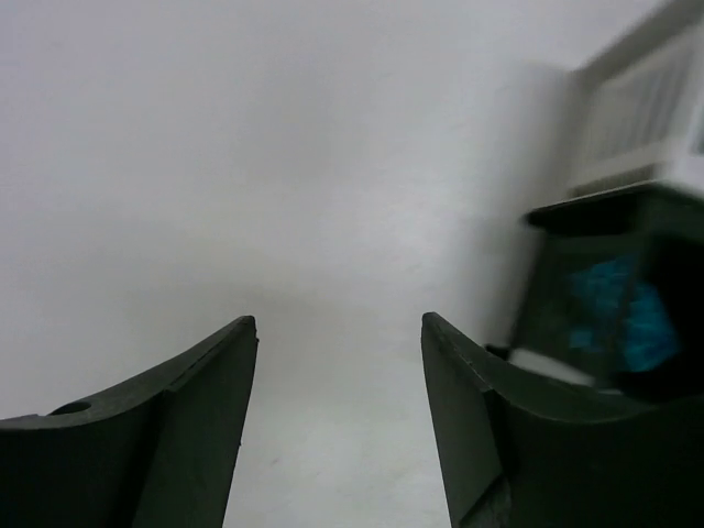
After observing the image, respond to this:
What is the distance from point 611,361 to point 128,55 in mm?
350

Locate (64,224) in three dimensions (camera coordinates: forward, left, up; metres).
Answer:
(0.302, 0.204, 0.030)

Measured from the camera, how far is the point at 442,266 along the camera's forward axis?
312mm

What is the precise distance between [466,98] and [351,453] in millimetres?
269

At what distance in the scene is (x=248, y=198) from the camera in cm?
30.6

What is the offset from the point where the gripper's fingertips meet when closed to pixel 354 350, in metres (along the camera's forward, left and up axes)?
(0.164, -0.006, -0.041)

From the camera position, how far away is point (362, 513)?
0.32 meters

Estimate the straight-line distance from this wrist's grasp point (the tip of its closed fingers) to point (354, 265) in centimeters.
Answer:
16.2

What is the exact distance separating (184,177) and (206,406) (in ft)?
0.80

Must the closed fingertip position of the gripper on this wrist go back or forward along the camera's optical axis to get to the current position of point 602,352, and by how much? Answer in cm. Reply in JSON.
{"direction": "forward", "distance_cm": 6.2}

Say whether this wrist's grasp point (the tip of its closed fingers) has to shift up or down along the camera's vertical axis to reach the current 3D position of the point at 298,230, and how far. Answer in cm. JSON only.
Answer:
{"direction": "up", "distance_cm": 4.5}

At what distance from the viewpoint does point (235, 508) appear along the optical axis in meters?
0.32

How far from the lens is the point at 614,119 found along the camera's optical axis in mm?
295

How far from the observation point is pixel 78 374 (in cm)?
30.8

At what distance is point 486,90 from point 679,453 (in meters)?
0.31

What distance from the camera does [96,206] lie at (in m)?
0.30

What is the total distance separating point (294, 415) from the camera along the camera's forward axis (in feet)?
1.03

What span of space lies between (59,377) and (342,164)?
0.25 m

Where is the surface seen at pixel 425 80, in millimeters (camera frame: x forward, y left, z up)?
(306, -50, 131)

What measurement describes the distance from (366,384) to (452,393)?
0.726 feet

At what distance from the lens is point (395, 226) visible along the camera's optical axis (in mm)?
310

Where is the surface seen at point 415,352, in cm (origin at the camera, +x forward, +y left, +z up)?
(31.5, -4.4, -6.2)
